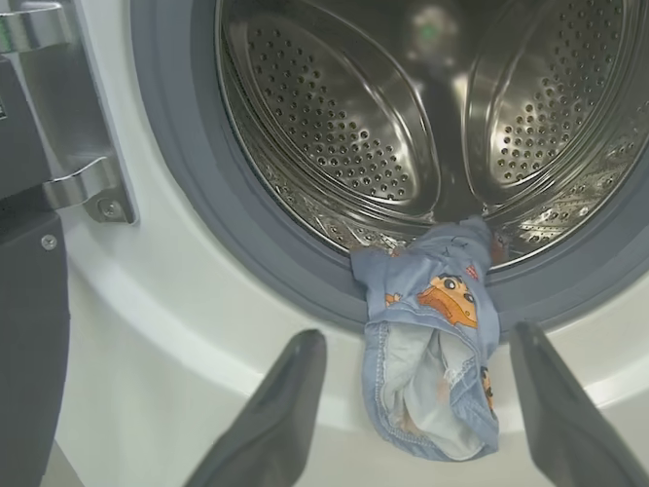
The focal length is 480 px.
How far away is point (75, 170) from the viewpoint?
0.972 ft

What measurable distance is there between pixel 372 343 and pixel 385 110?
386mm

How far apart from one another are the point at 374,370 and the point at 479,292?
9.3cm

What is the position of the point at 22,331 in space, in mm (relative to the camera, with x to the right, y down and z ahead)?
(-145, 44, 263)

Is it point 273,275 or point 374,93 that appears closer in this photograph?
point 273,275

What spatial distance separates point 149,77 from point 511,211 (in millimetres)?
501

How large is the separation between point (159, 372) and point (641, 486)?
0.35m

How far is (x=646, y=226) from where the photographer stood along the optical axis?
271 mm

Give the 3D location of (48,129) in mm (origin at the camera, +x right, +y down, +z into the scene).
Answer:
(-138, -57, 282)

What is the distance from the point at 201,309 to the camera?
0.35m

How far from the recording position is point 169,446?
403mm

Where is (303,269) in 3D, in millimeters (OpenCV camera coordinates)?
(-13, 18, 332)

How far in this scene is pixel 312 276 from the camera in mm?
334

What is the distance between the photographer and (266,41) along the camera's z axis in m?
0.62

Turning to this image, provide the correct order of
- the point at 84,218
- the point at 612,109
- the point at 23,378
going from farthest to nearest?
the point at 612,109 → the point at 84,218 → the point at 23,378

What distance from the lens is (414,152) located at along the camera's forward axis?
2.100 feet

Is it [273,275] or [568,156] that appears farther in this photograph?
[568,156]

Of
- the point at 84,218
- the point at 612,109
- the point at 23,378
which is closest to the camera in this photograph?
the point at 23,378

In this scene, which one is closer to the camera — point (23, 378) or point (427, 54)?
point (23, 378)

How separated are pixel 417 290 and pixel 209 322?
148mm

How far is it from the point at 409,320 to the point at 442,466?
0.539ft

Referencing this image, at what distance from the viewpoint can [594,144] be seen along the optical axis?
577mm

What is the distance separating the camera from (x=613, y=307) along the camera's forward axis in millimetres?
303
